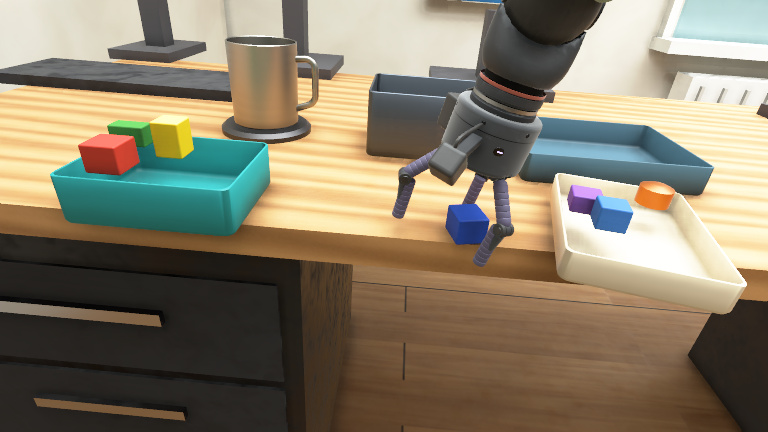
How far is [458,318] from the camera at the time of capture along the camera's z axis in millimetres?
1439

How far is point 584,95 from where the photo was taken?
1.159 metres

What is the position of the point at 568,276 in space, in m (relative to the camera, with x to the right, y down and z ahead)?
(0.175, 0.058, 0.407)

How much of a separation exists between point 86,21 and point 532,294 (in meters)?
1.767

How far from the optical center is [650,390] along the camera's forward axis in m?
1.228

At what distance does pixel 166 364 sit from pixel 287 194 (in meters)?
0.334

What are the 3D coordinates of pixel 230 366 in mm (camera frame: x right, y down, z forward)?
(-225, 221, 627)

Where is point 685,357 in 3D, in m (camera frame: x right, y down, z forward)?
(0.951, 0.446, 1.350)

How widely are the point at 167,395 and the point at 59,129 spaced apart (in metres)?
0.454

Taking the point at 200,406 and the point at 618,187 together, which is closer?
the point at 618,187

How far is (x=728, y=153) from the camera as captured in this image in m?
0.796

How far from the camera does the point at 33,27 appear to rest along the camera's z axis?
1.178 metres

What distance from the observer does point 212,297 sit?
0.565 m

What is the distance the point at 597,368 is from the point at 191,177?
1262 mm

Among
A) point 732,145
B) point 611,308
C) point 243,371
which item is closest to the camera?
point 243,371

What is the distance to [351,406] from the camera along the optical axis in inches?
44.08

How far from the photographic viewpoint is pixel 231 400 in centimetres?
66.5

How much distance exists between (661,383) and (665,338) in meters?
0.223

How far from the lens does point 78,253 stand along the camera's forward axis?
0.549m

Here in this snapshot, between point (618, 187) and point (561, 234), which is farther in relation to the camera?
point (618, 187)

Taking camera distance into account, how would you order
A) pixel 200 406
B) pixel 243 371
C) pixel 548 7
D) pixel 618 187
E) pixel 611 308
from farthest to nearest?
pixel 611 308 → pixel 200 406 → pixel 243 371 → pixel 618 187 → pixel 548 7

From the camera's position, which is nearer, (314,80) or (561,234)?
(561,234)

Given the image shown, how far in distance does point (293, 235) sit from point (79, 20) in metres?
1.375
